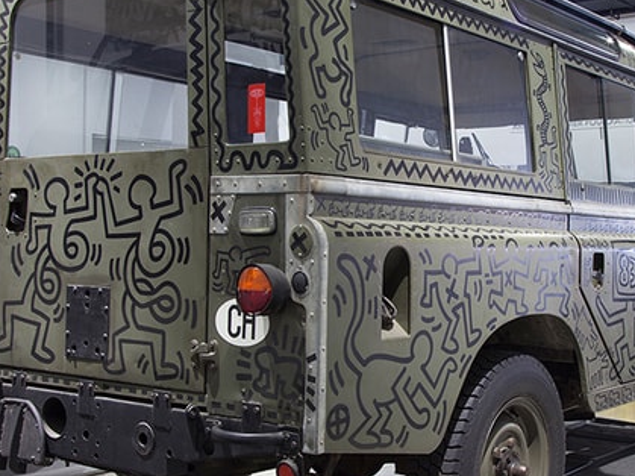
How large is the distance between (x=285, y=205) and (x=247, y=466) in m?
0.91

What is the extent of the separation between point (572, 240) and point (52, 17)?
2341 millimetres

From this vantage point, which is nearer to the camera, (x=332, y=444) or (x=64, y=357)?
(x=332, y=444)

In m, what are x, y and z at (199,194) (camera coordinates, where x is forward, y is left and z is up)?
(3.31, 0.40, 0.15)

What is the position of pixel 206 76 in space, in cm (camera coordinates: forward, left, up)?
(332, 37, 55)

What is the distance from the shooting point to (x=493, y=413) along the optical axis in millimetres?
3609

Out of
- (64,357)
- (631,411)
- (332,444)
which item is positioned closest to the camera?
(332,444)

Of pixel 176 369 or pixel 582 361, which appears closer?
pixel 176 369

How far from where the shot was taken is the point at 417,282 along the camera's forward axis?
3.28m

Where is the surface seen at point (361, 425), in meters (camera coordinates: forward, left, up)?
(3.08, -0.14, -0.60)

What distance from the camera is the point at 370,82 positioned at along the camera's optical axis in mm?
3355

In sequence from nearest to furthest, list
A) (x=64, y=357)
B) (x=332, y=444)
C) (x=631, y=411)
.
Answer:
(x=332, y=444) < (x=64, y=357) < (x=631, y=411)

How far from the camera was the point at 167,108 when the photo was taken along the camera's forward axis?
139 inches

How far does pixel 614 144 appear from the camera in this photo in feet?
16.0

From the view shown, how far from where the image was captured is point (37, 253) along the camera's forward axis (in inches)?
148

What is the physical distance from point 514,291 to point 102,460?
1640mm

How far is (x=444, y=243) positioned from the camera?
3419 mm

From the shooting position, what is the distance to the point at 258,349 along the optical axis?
10.2 ft

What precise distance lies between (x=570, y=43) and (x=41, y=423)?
2.88 meters

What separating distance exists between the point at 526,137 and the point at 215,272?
5.38 feet

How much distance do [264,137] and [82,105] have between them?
3.12 feet

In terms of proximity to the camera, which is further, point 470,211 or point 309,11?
point 470,211

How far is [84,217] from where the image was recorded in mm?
3624
